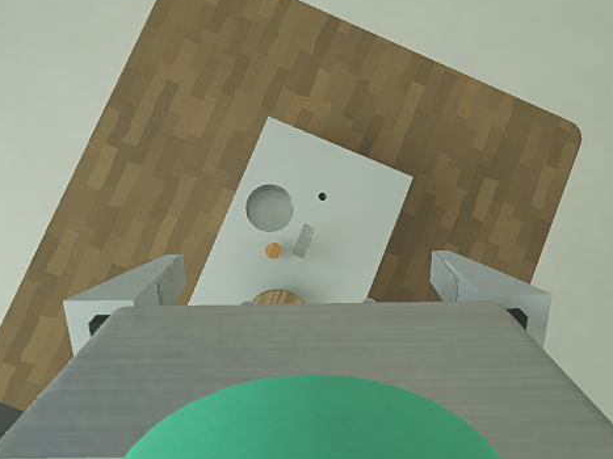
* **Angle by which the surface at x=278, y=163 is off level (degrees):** 0
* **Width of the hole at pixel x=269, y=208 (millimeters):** 39
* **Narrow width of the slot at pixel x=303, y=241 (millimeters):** 10
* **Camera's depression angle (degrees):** 85
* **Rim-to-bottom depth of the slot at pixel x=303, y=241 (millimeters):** 7
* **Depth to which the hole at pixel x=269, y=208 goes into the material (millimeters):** 34
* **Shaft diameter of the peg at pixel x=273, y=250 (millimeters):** 11
